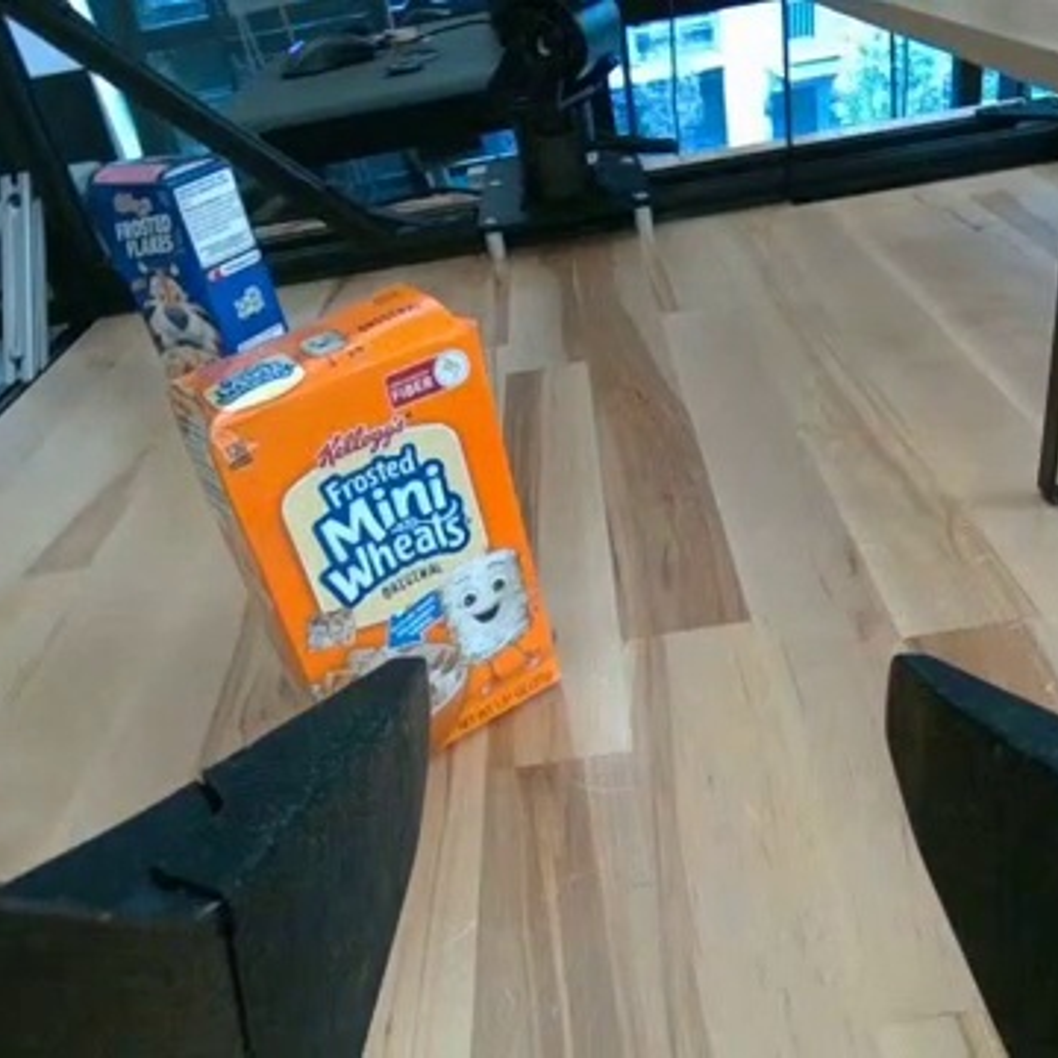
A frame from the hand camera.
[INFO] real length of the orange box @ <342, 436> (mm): 127
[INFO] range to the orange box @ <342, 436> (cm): 23.6
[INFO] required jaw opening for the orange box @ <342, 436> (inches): 2.9
